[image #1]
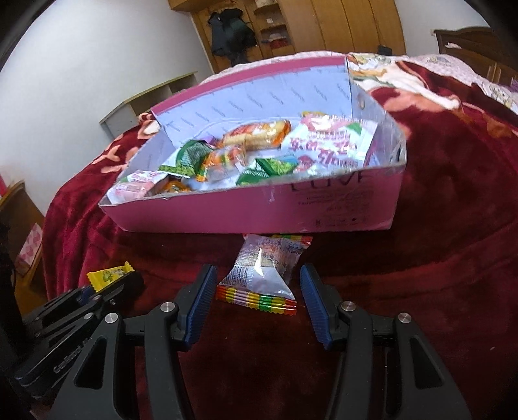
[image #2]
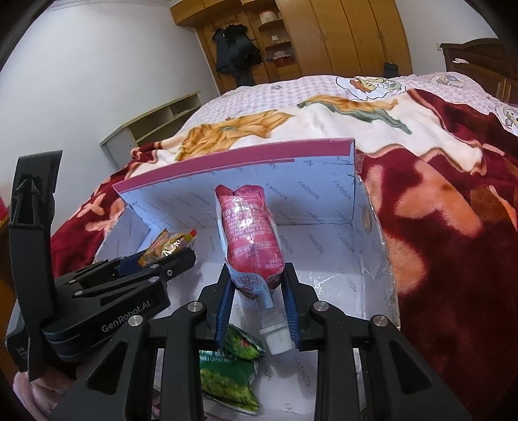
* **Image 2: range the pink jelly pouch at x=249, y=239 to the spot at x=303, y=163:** 7.5 centimetres.
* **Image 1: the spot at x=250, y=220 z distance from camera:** 12.7 centimetres.
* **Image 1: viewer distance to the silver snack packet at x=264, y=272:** 10.5 centimetres.
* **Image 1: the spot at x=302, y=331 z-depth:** 9.1 centimetres.
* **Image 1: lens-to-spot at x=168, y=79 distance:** 176.8 centimetres.
